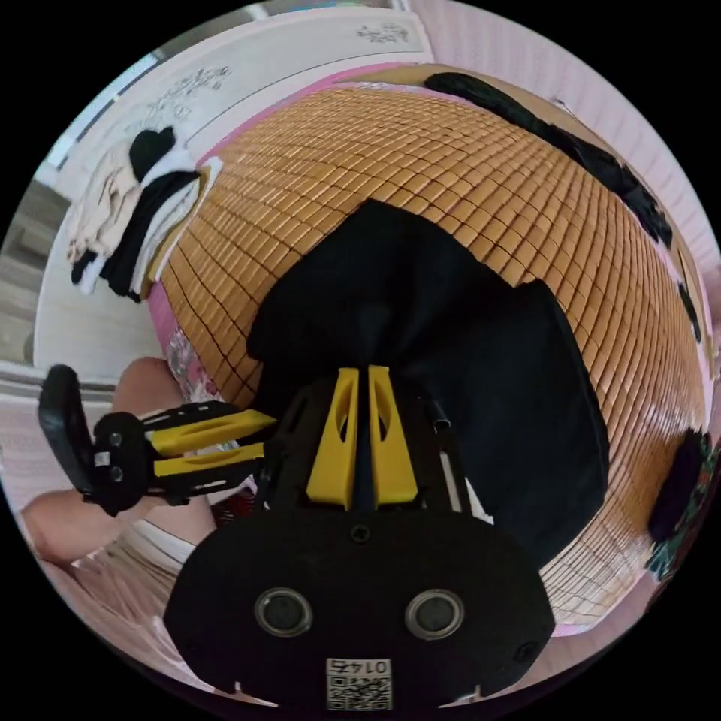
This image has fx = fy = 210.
1. Estimate the distance from the camera to the point at (221, 385). Measure in cm. Round it.
About 22 cm
2. Based on this photo, what's the distance between the point at (221, 385) and the point at (398, 211) (cm)? Round it.
About 28 cm
3. What's the distance from my viewpoint to the point at (398, 211) (cm)? Round it.
About 19 cm
